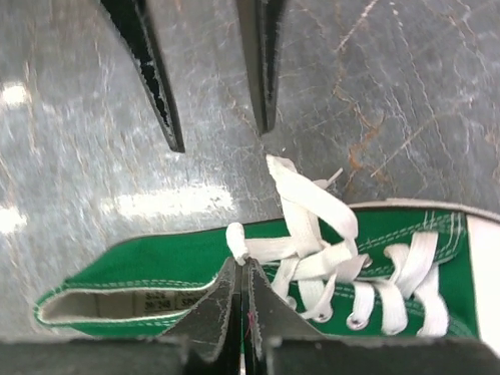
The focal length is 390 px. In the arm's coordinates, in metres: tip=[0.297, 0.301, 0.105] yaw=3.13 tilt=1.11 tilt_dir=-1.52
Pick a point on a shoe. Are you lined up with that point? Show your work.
Shoe: pixel (429, 269)
Going straight down, the gripper lands at: (263, 285)
Offset right in the picture ≈ 0.082 m
Offset up in the picture ≈ 0.004 m
Picture right, in the arm's axes = (cos(yaw), sin(yaw)) = (cos(3.13), sin(3.13)) = (-1.000, 0.012)
Picture up, in the arm's axes = (-sin(yaw), cos(yaw)) = (-0.012, -1.000)
Move = offset right * picture right + offset up * picture up = 0.082 * (-1.000, 0.012) + 0.004 * (-0.012, -1.000) = (-0.082, -0.003) m
Target = tip + move = (0.297, 0.301) + (-0.082, -0.003) = (0.215, 0.298) m
Distance to move = sqrt((-0.082)^2 + (-0.003)^2) = 0.082 m
Lined up (within 0.02 m)? 0.082 >= 0.02, so no
